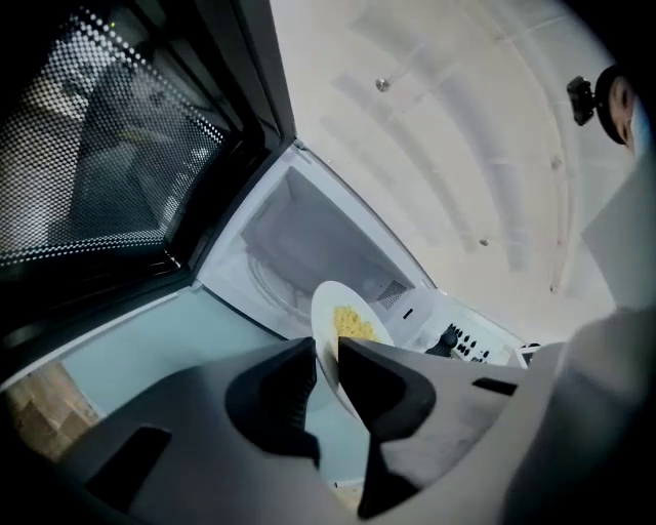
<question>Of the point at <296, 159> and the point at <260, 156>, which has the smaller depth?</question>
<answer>The point at <260, 156></answer>
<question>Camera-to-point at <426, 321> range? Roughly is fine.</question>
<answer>Approximately 24 centimetres</answer>
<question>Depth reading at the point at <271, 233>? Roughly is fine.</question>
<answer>Approximately 44 centimetres</answer>
